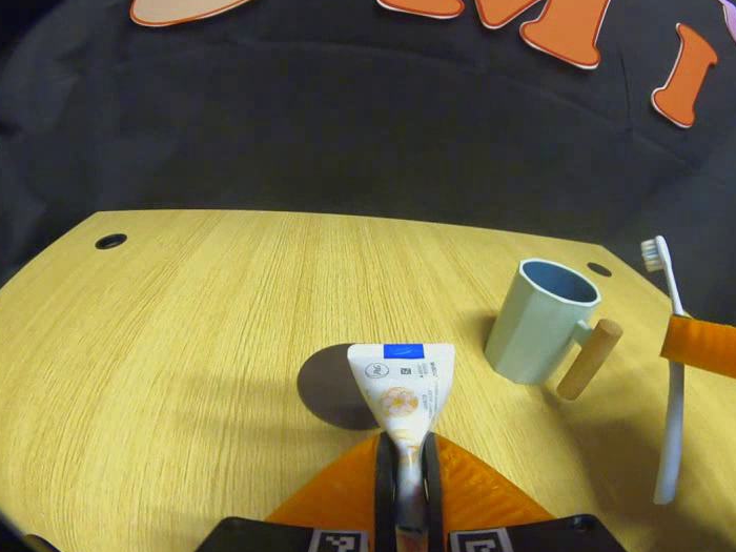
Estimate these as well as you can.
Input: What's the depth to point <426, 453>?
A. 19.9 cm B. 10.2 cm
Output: B.
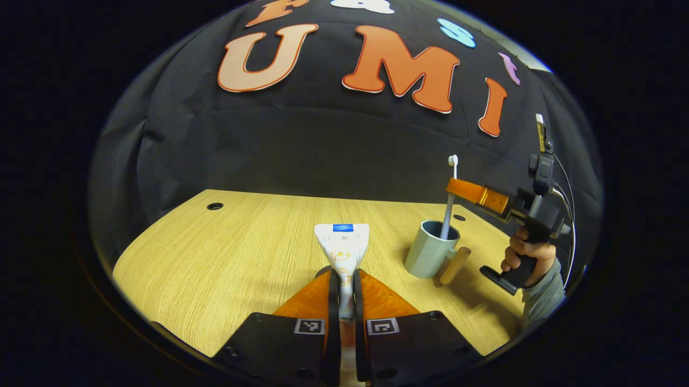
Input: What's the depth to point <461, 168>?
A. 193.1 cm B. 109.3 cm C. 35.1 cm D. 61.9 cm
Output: D.
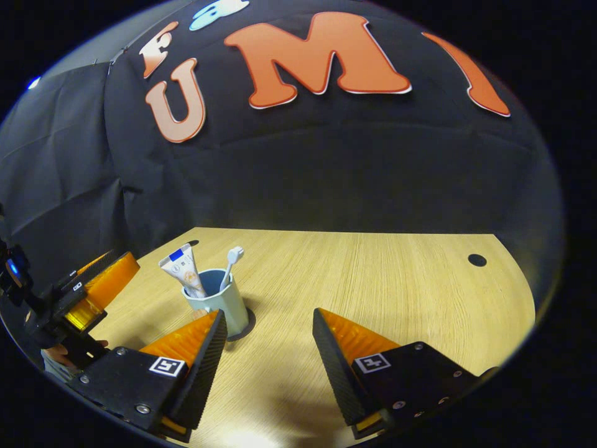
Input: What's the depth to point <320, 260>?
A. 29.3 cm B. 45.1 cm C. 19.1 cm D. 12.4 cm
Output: B.
